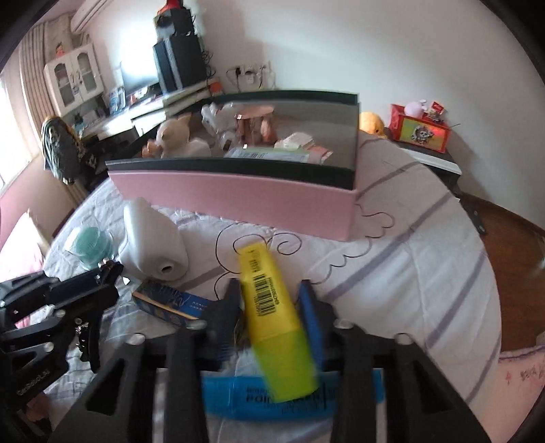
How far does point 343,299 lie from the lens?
116 millimetres

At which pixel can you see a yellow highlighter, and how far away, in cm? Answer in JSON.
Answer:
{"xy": [272, 306], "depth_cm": 9.8}

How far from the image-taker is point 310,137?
195mm

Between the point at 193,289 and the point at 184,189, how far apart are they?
8.5 cm

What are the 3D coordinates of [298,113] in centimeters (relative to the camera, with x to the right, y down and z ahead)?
(4.7, -19.0, 29.3)

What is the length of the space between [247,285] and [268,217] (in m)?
0.06

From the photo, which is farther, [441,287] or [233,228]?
[233,228]

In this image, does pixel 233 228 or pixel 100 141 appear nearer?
pixel 233 228

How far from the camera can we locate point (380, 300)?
111mm

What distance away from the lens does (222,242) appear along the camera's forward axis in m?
0.16

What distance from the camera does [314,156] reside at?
16.4 centimetres

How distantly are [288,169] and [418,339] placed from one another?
0.426 feet

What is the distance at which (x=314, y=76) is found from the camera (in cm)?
93.4

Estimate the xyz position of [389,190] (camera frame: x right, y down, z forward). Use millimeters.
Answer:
(115, -41, 173)

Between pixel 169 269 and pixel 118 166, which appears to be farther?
pixel 118 166

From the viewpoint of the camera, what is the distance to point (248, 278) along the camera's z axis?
4.63 inches

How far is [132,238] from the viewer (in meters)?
0.12

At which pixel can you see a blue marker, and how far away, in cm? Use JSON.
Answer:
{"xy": [237, 399], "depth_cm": 7.6}

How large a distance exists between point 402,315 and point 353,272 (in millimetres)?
44
